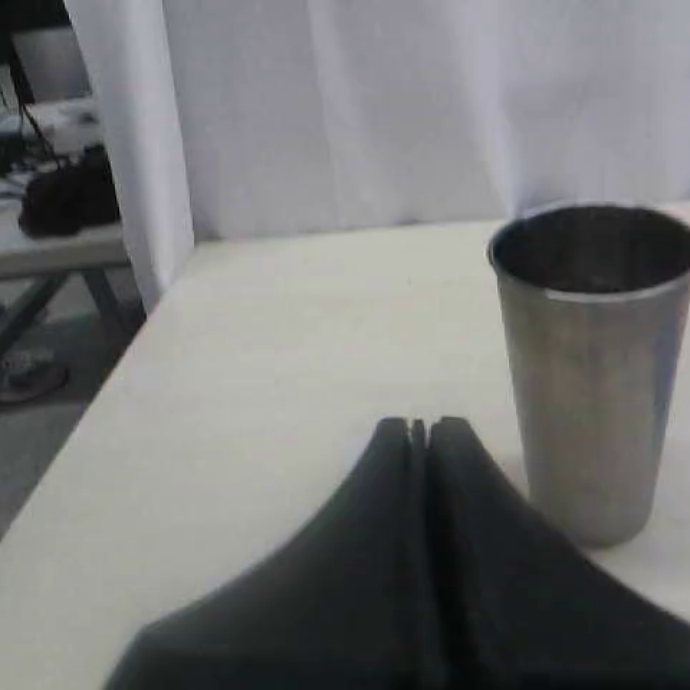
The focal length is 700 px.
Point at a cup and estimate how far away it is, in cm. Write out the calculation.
Position in the image: (597, 279)
Opposite edges: (588, 206), (643, 523)
Span in pixels = sqrt((643 - 588)**2 + (523 - 206)**2) = 322 px
True span ~ 15.3 cm
Distance = focal length * true span / span in pixels = 700 * 15.3 / 322 = 33.3 cm
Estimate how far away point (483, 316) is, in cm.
52.1
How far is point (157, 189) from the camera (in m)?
0.601
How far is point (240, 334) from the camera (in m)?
0.534
